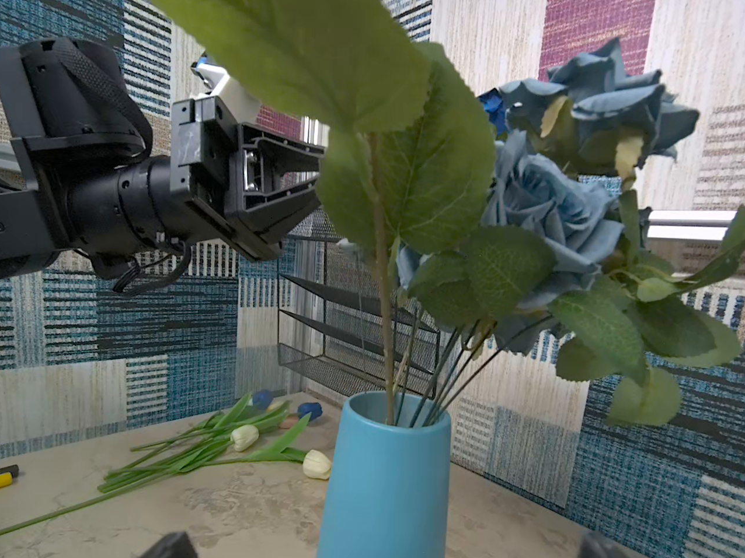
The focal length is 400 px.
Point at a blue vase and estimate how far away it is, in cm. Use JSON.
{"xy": [380, 557], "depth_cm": 23.3}
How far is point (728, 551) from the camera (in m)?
0.47
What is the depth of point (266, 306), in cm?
89.9
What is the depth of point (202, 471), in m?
0.57
